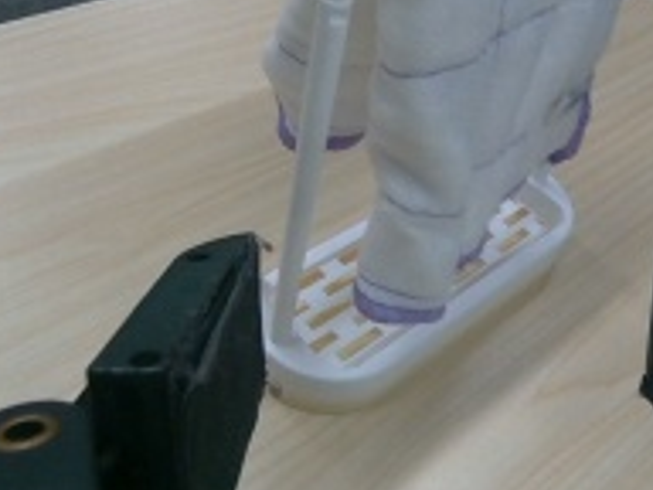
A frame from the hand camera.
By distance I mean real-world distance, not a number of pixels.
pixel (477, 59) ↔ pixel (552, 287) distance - 180 mm
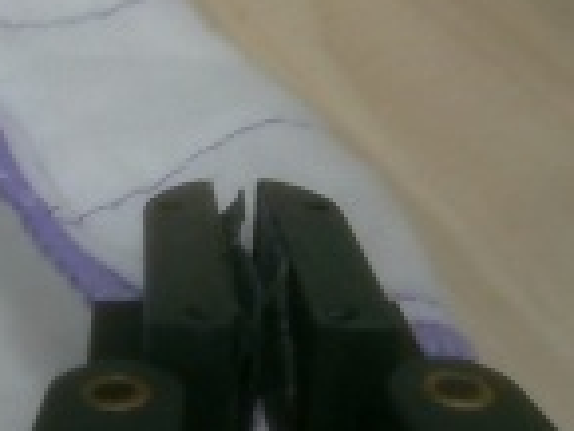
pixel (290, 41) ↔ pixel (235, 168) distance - 47 mm
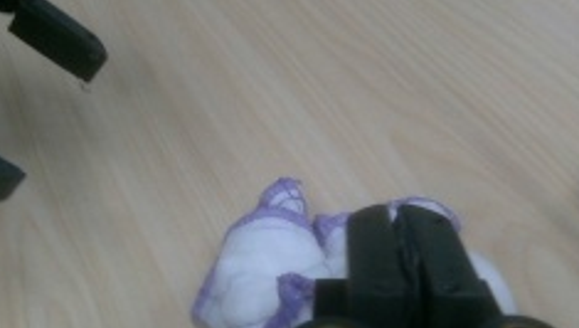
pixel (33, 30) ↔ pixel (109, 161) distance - 65 mm
